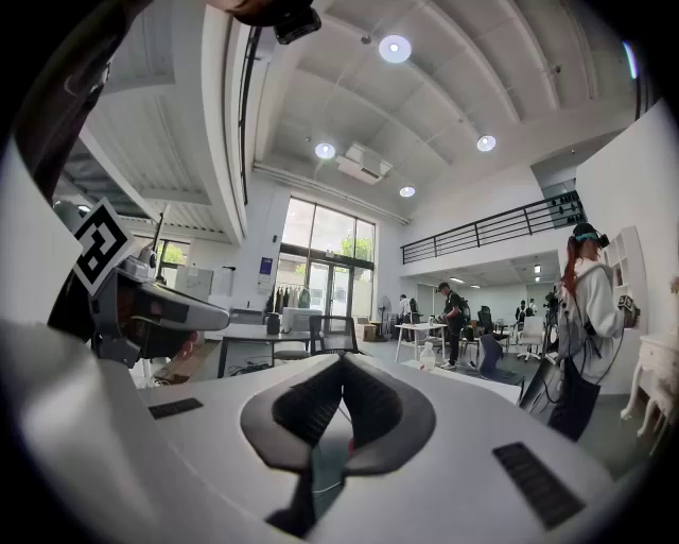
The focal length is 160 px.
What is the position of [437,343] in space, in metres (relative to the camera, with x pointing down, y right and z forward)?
(2.054, 2.667, 3.955)

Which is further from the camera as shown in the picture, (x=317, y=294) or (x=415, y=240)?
(x=415, y=240)

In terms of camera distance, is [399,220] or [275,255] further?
[399,220]

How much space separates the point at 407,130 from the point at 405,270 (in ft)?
17.40

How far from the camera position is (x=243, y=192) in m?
3.78

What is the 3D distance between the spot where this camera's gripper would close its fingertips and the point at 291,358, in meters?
2.12

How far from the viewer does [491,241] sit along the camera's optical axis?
3.84 meters

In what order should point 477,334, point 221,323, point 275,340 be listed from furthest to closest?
point 477,334
point 275,340
point 221,323

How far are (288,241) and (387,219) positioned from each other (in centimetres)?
448.3

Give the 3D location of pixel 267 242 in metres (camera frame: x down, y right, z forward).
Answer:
(-0.857, -2.279, 4.557)

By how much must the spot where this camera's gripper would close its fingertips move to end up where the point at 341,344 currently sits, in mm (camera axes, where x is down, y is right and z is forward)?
(727, -18, 1512)

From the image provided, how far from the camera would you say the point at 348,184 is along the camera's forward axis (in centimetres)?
583.2

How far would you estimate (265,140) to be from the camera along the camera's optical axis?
361.6 cm

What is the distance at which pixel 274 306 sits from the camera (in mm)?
4363

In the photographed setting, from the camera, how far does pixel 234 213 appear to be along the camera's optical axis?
2834mm

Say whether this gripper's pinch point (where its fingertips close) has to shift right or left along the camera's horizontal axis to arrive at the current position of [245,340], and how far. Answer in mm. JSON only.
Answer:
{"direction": "left", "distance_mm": 968}

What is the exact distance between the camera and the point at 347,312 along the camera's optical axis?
5787 mm

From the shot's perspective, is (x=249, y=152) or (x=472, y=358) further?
(x=249, y=152)

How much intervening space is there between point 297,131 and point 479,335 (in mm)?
7705

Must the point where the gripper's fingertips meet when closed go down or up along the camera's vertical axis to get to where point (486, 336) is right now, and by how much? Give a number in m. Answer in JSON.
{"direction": "down", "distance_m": 0.698}

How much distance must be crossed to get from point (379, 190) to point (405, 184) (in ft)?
3.95

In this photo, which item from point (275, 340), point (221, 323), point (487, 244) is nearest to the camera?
point (221, 323)

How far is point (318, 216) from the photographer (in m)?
5.63

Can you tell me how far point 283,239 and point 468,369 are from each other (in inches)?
228.04

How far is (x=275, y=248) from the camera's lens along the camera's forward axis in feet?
15.23

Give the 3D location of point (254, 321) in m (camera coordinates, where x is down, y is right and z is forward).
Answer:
(1.347, -2.396, 3.893)

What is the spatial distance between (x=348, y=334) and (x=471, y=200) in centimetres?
604.2
